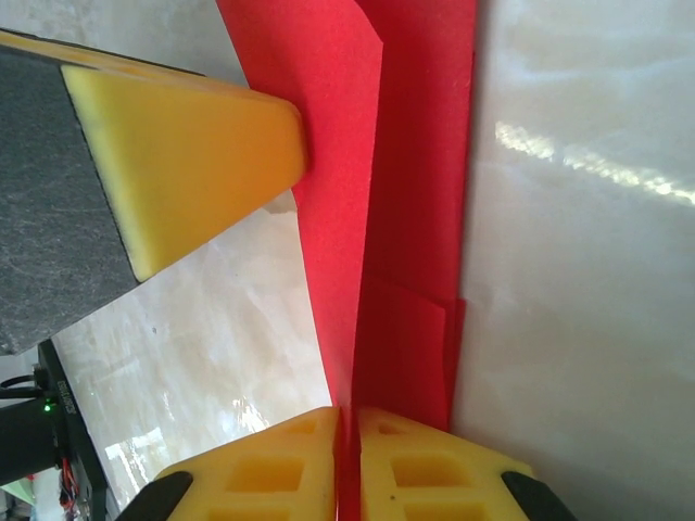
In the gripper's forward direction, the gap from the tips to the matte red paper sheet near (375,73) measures 1.2 centimeters.
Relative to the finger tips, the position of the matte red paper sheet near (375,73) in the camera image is higher.
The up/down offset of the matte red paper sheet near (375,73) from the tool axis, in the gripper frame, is 7.0 centimeters up.
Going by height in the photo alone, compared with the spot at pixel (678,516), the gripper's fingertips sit higher.
